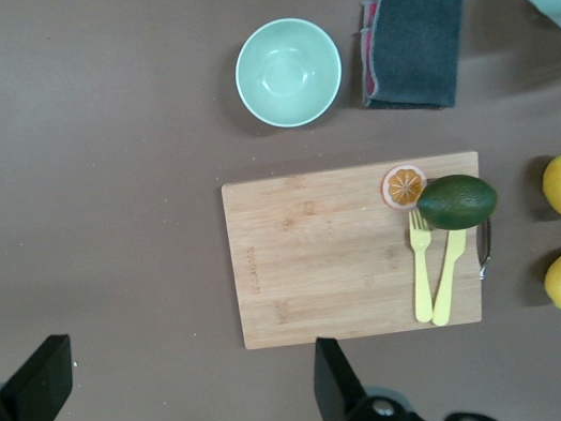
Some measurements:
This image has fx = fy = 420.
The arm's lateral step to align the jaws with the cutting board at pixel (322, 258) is 0.147 meters to the right.
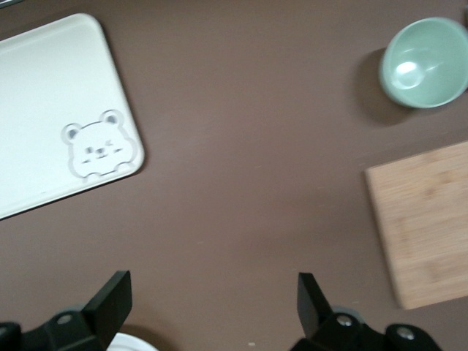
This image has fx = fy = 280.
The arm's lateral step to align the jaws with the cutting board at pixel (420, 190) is 0.302 meters to the right.
